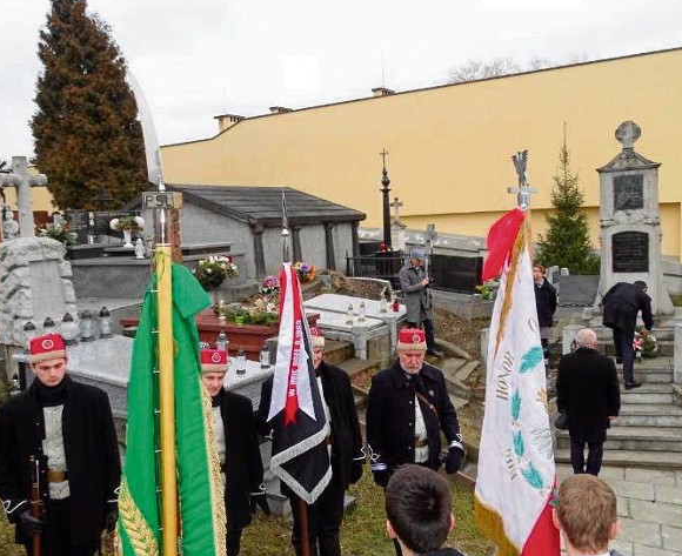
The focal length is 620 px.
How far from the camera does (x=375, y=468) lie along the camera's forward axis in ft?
15.0

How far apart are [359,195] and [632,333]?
71.5 feet

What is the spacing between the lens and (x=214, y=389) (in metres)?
4.03

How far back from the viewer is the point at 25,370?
671cm

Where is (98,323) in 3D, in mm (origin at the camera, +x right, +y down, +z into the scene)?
(-3041, 574, 7768)

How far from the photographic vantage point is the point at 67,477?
3796 millimetres

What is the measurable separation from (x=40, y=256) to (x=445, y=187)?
72.1ft

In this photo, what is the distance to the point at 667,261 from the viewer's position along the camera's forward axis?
20.1 m

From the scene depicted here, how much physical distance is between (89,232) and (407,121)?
16000mm

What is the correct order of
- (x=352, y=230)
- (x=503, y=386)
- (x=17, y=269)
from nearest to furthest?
(x=503, y=386), (x=17, y=269), (x=352, y=230)

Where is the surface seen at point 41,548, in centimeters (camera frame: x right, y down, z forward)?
(-183, 165, 377)

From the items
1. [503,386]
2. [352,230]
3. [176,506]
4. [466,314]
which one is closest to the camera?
[176,506]

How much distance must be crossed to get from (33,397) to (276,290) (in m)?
7.79

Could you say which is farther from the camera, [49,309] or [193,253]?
[193,253]

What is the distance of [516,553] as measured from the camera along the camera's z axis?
3.83 metres

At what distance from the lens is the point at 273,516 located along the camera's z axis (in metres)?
5.75

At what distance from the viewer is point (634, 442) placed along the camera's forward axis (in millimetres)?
8465

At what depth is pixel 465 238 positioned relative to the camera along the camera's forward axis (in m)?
23.9

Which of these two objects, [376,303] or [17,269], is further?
[376,303]

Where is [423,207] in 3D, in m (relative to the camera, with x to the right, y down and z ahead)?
(3.78, -3.22, 28.51)

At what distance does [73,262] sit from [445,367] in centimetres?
779

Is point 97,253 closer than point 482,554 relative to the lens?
No

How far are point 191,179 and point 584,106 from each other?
820 inches
